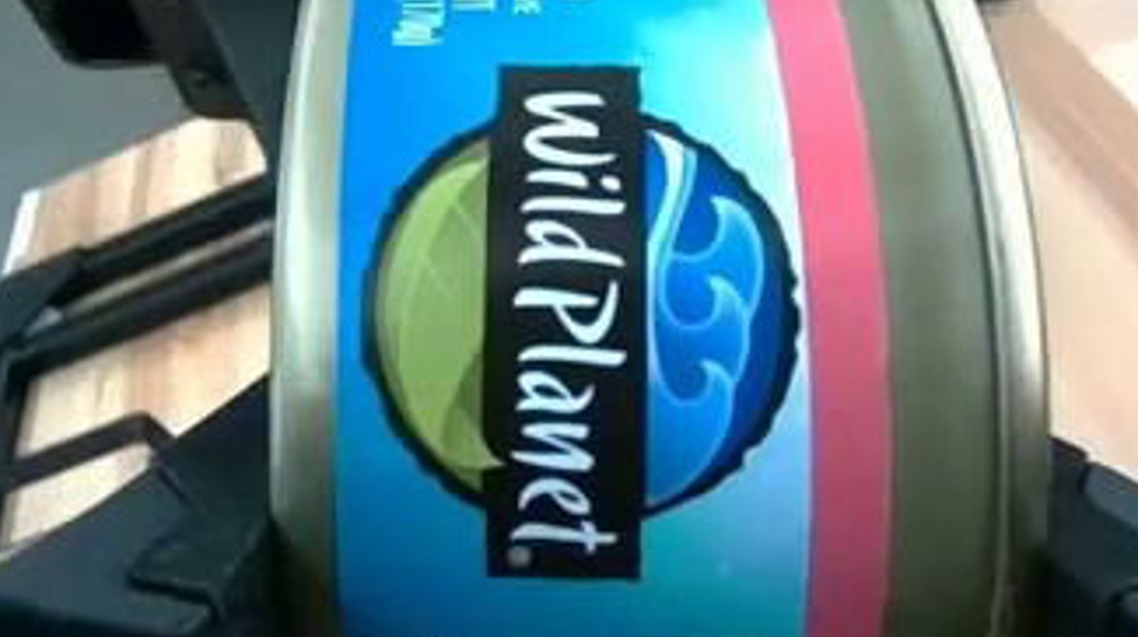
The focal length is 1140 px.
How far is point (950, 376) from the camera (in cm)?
7.3
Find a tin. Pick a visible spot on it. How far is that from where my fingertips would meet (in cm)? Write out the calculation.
Where the fingertips would meet: pixel (574, 381), depth ≈ 11.0 cm
Tin: pixel (663, 418), depth ≈ 7.4 cm
Ahead = object depth - fingertip depth = 7.4 - 11.0 = -3.6 cm
Right of the fingertips ≈ 0.3 cm
Down from the fingertips ≈ -0.4 cm
Total distance = √(ahead² + right² + down²) = √((-3.6)² + 0.3² + (-0.4)²) = 3.6 cm
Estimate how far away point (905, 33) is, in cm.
8.1
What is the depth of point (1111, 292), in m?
0.430
